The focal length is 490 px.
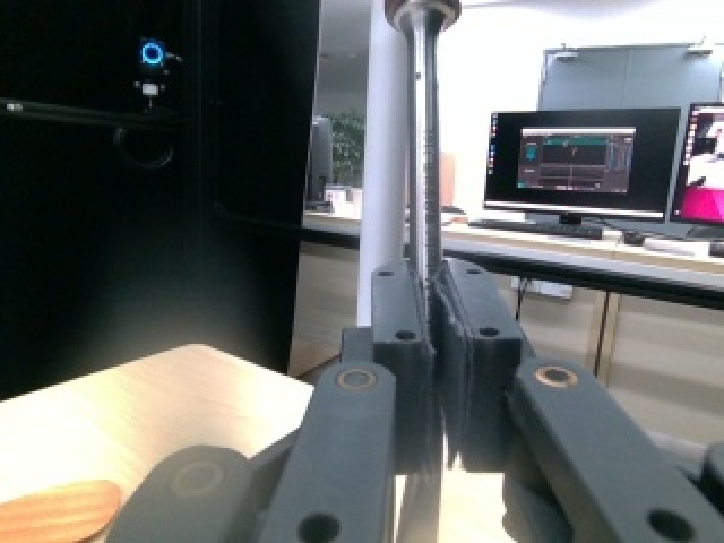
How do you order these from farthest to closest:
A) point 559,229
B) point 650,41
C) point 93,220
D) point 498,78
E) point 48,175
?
point 498,78 → point 650,41 → point 559,229 → point 93,220 → point 48,175

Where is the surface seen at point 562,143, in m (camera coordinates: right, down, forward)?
(0.679, -0.433, 1.633)

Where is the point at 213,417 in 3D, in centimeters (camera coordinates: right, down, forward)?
(-16.4, 16.2, 55.3)

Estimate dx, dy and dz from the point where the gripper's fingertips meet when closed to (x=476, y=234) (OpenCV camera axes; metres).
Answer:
(0.334, -0.119, 1.364)

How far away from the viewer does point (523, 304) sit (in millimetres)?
1460

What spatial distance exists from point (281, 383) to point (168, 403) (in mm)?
137

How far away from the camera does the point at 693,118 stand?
4.557 ft

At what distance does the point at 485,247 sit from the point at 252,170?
734mm

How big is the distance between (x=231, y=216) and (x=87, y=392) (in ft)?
3.29

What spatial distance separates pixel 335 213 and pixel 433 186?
1.73 meters

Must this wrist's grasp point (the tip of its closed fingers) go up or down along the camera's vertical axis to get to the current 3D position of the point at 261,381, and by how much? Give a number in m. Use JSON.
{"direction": "down", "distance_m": 0.136}

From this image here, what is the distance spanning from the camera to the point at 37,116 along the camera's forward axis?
48.87 inches

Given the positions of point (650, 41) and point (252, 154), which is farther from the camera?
point (650, 41)

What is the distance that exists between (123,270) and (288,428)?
47.88 inches

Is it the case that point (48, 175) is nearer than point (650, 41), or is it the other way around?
point (48, 175)

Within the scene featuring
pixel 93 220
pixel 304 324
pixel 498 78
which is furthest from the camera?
pixel 498 78

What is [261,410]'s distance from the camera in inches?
22.46

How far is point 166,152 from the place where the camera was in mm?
1569

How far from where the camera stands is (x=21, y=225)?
1285 mm

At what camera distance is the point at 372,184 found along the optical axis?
20.2cm

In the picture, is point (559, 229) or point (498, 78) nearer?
point (559, 229)

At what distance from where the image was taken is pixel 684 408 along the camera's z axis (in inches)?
50.07

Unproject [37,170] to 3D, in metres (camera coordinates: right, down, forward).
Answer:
(-0.837, -0.261, 1.295)

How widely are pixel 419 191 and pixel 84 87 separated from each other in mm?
1535

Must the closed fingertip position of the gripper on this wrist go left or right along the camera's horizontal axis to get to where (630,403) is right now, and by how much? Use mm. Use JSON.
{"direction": "right", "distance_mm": 740}

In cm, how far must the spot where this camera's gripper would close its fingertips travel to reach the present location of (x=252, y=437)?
45.3

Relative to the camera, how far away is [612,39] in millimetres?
3695
